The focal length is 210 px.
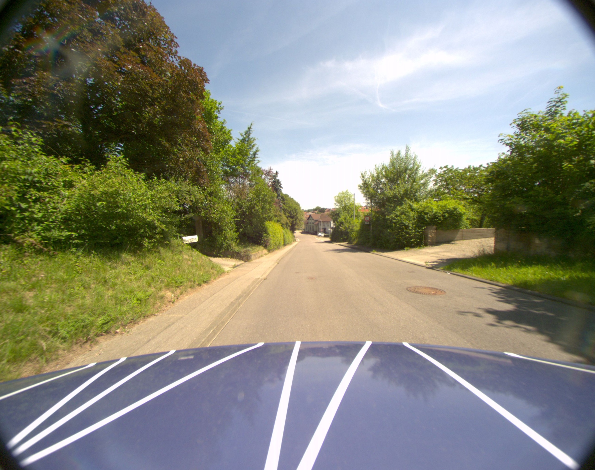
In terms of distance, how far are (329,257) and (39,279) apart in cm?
1312

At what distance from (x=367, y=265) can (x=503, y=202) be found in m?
5.61

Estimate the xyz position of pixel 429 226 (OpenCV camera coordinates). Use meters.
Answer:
(8.66, -0.72, 13.88)

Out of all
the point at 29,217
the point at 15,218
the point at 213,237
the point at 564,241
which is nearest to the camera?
the point at 15,218

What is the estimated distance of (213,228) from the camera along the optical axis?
1104 centimetres

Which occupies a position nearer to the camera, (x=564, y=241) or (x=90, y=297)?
(x=90, y=297)

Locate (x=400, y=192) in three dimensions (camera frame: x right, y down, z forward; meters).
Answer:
(7.58, -3.32, 15.51)

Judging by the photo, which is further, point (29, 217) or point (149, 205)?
point (149, 205)

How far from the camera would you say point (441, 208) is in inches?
539

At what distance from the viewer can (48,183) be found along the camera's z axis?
407 centimetres

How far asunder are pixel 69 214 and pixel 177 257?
325cm

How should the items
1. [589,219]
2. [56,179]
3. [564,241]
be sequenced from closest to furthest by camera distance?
1. [56,179]
2. [589,219]
3. [564,241]

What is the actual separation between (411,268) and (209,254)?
10015mm

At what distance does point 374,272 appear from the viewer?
8521mm

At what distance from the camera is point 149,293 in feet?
14.6

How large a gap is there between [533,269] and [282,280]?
7.80 meters

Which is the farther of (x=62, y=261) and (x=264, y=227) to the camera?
(x=264, y=227)

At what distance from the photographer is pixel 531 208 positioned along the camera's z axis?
6531mm

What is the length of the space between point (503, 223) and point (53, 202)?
523 inches

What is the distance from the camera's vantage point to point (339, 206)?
45.5 m

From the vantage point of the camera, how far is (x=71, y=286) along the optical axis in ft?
11.5

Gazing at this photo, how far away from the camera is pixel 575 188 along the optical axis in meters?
6.08

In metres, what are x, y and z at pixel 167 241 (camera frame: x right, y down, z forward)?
(-4.34, 0.14, 6.92)
